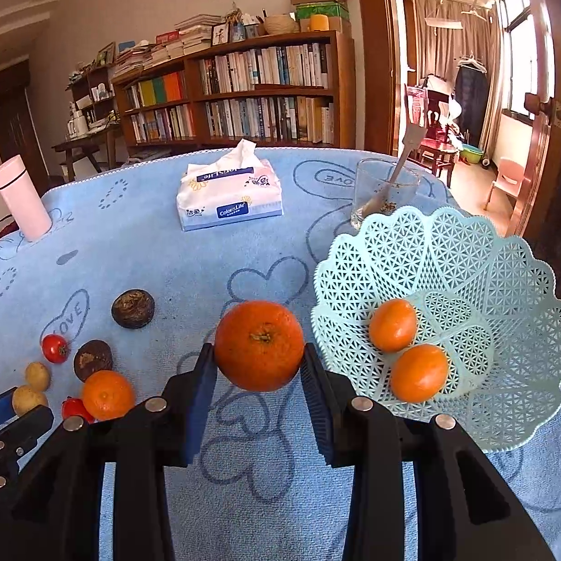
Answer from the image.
Q: If you cut the photo vertically between the pink flask and the tissue pack, would the tissue pack be on the right-hand piece?
[A] no
[B] yes
A: B
Q: Pulled directly away from the camera, would the tissue pack lead the way ahead of the large orange located at x=258, y=345?
[A] yes
[B] no
A: A
Q: To put the pink flask on the opposite side of the large orange located at x=258, y=345 in the camera's view, should it be moved right or left?
[A] right
[B] left
A: A
Q: If two balls were rolled at equal speed straight from the camera, one to the tissue pack and one to the large orange located at x=258, y=345, which object would be hit first, the tissue pack or the large orange located at x=258, y=345?
[A] the tissue pack
[B] the large orange
A: B
Q: Would the pale blue lattice basket located at x=466, y=256 be on the left or right hand side of a person facing the camera head-on?
[A] right
[B] left
A: B
